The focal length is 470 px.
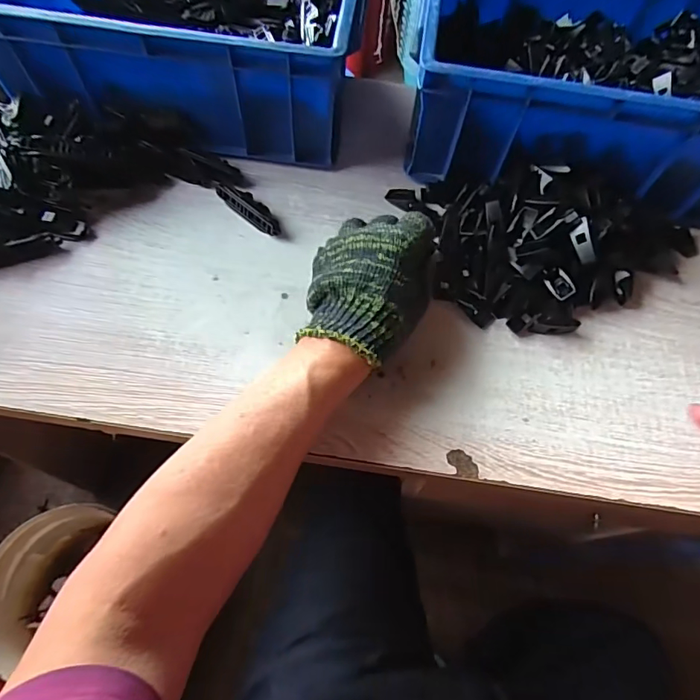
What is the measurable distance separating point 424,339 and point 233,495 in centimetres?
21.3

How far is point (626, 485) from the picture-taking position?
0.369 m

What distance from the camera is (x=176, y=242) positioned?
45.1 centimetres

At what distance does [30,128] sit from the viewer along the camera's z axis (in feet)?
1.404

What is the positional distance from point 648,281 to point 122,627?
50.3 centimetres

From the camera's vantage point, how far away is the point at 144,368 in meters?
0.392

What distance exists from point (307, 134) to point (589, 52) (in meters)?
0.337

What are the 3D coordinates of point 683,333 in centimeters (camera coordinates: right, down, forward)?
(30.9, -1.5, 43.7)

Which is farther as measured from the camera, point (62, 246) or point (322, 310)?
point (62, 246)

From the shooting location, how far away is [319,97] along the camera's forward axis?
16.86 inches

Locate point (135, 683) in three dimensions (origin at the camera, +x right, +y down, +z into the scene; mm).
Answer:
(-101, 158, 223)

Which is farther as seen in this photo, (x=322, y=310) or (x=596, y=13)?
(x=596, y=13)

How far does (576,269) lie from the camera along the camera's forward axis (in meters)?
0.429

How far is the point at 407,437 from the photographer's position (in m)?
0.379

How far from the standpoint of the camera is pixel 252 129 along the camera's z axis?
46.7cm

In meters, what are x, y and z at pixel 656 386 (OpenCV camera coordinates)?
(0.267, 0.031, 0.412)

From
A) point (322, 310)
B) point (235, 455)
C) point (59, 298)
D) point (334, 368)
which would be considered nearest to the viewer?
point (235, 455)

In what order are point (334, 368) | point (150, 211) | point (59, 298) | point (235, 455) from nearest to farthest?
point (235, 455)
point (334, 368)
point (59, 298)
point (150, 211)

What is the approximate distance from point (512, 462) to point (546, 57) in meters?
0.444

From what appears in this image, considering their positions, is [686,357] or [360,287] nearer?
[360,287]

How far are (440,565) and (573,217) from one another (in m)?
0.832

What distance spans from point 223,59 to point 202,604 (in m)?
0.411

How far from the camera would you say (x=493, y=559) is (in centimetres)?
102.2
